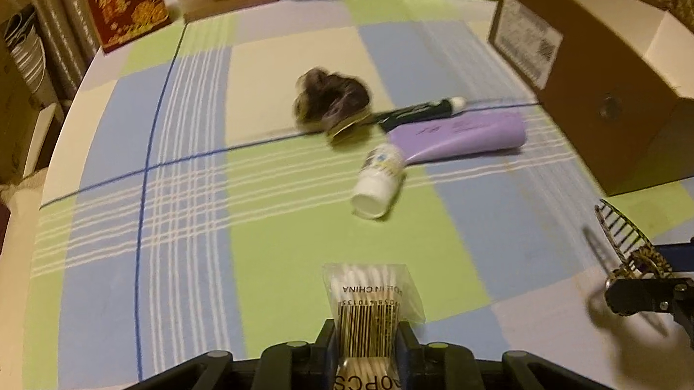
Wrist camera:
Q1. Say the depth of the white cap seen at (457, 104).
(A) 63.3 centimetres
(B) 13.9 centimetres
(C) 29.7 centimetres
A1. C

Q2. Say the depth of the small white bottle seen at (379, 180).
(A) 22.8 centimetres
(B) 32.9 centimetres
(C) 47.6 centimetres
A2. A

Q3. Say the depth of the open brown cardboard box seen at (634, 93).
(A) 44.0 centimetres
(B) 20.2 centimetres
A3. B

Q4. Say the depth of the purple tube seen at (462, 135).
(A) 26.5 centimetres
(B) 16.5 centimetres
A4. A

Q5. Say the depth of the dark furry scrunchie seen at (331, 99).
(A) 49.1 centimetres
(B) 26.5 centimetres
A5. B

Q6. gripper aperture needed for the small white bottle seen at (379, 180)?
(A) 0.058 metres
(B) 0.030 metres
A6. B

